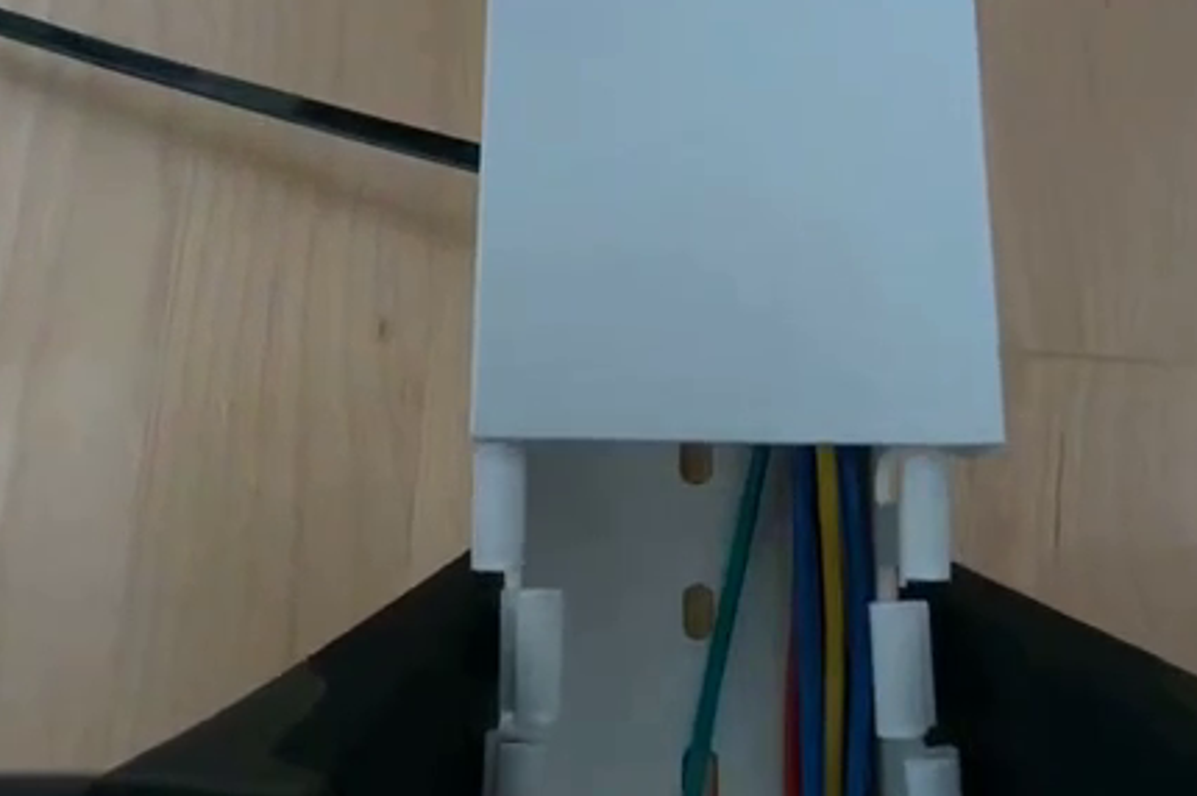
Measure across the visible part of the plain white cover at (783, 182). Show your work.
Real size ≈ 4.9 cm
Edge pixels: (482, 182), (984, 182)
Size in pixels = 984 − 482 = 502 px
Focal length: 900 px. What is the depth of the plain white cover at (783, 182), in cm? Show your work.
Depth = focal length × real size ÷ size in pixels = 900 × 4.9 ÷ 502 = 8.8 cm
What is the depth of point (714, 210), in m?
0.087
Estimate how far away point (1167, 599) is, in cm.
12.7
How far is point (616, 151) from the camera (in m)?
0.087
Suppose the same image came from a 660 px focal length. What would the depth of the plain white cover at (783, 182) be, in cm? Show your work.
Depth = focal length × real size ÷ size in pixels = 660 × 4.9 ÷ 502 = 6.4 cm
